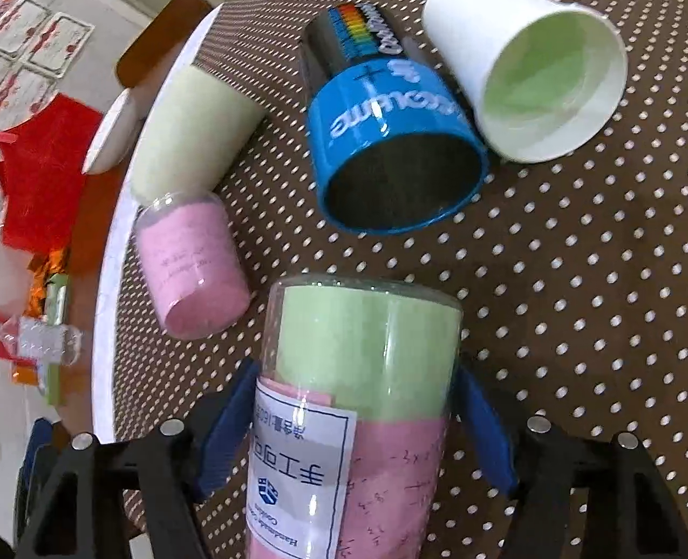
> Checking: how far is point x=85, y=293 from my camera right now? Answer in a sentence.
The image puts point x=85, y=293 at a depth of 0.410m.
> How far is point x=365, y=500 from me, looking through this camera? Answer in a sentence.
The camera sees point x=365, y=500 at a depth of 0.075m.
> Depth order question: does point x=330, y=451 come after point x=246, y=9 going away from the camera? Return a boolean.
false
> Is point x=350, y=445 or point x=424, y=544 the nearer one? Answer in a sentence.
Of the two, point x=350, y=445 and point x=424, y=544, the one nearest the camera is point x=350, y=445.
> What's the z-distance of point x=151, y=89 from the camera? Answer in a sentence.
Point x=151, y=89 sits 0.497m from the camera.
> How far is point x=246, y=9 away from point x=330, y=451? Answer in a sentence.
A string stretched from point x=246, y=9 to point x=330, y=451 would measure 0.543m.
